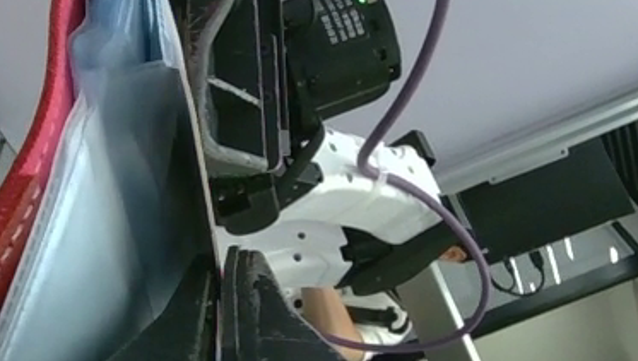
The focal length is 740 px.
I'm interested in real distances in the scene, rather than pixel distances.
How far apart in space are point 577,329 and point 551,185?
4085mm

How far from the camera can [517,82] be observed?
89.3 centimetres

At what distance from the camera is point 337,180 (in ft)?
1.54

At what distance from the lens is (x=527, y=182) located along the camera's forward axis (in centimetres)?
107.1

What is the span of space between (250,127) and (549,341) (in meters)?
4.89

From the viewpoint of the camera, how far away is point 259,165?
0.25 meters

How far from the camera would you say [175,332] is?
100 millimetres

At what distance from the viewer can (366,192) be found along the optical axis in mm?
492

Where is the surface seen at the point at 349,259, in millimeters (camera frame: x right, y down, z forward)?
(23, 63, 602)

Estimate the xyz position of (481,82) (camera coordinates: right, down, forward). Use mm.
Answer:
(185, -113, 884)

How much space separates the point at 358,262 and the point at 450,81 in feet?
1.13

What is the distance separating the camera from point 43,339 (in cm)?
9.3

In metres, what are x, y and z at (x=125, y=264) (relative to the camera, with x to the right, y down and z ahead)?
(-0.032, 0.014, 0.119)

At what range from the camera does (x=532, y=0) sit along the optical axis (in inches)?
32.77

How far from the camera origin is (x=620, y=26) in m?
0.87

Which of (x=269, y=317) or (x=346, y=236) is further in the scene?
(x=346, y=236)

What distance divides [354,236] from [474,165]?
38.6cm

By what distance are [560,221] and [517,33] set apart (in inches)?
12.66

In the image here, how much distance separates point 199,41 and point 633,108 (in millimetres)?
809
